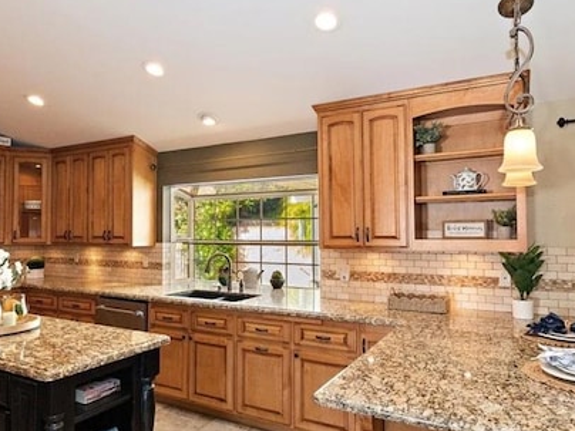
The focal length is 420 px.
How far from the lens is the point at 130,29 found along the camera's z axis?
274 centimetres

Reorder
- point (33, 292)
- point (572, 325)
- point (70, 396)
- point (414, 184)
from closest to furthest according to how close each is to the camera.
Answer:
point (70, 396), point (572, 325), point (414, 184), point (33, 292)

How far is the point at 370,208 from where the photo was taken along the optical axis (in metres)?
3.07

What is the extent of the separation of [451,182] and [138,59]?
2.45m

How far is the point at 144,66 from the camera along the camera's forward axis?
10.3 ft

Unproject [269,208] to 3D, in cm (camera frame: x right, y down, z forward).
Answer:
(-18, -7, 420)

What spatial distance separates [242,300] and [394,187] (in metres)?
1.53

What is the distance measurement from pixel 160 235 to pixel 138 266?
445 mm

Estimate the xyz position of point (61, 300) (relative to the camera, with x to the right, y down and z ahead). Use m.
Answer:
(-2.27, 0.86, 4.16)

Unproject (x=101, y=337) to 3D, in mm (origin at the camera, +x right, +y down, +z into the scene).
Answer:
(-1009, 663, 2256)

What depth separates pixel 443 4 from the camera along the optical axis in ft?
7.47

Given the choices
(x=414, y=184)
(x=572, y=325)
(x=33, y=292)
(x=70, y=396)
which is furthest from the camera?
(x=33, y=292)

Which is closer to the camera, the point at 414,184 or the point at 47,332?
the point at 47,332

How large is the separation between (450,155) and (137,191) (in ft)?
9.84

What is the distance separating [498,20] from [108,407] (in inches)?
111

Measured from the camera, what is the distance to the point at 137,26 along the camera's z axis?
2705mm

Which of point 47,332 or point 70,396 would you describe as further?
point 47,332

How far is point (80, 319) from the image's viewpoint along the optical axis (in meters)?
4.02

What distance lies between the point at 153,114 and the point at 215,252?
1533mm

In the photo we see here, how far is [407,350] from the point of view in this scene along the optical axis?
204 cm

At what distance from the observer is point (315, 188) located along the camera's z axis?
13.1ft

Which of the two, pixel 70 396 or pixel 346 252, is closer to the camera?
pixel 70 396

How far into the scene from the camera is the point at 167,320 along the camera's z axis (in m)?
3.50
